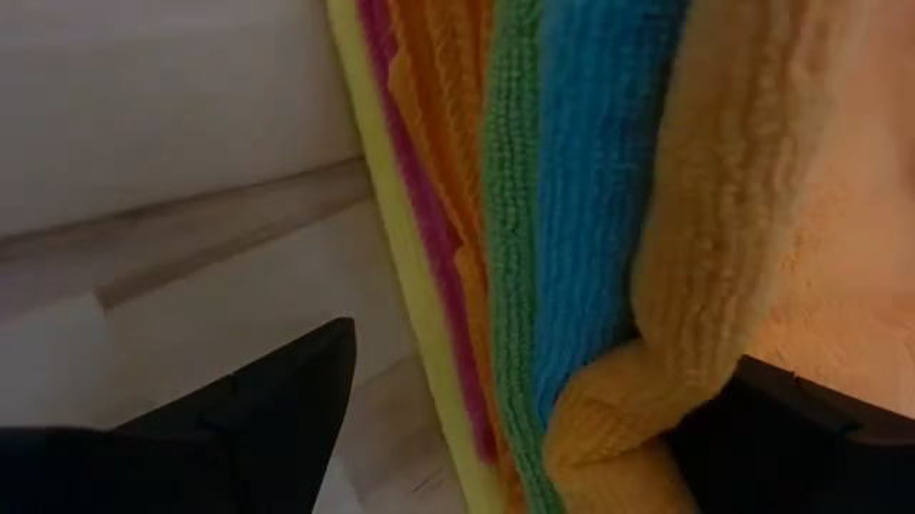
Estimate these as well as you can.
[request] Figure out the distance from the fingertips to the blue towel seen at (608,37). Answer in millimetres.
[reply] 71
[request] Figure out the distance from the fingertips to the yellow towel seen at (421,294). Answer in millimetres.
[reply] 26
